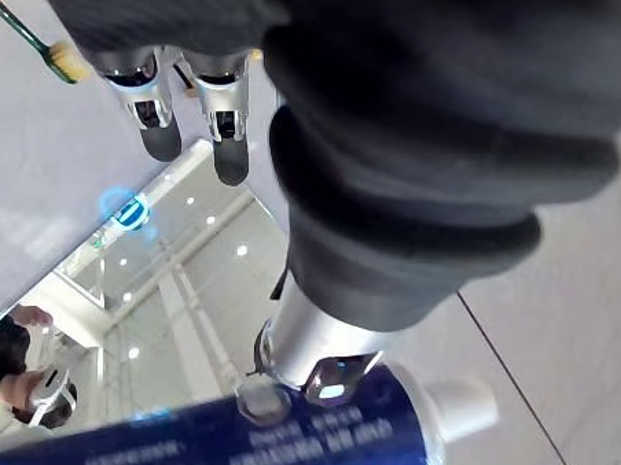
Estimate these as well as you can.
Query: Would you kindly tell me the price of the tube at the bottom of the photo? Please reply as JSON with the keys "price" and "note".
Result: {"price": null, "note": "The price can't be told from the photo."}
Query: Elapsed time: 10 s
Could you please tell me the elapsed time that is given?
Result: 10 s
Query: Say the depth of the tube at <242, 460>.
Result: ~122 millimeters
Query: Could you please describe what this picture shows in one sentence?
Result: A robotic hand with black and silver fingers is close to a dark blue tube with a white cap, above a reflective surface that mirrors ceiling lights and a person wearing a white headset, with a brush at the upper left.
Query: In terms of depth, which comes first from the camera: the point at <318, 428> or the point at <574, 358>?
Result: The point at <318, 428>
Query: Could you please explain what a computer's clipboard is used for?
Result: It temporarily holds copied or cut data so that it can be pasted elsewhere.
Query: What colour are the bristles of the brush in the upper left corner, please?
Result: Pale yellow
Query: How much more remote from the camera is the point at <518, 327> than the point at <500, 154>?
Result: ~655 millimeters
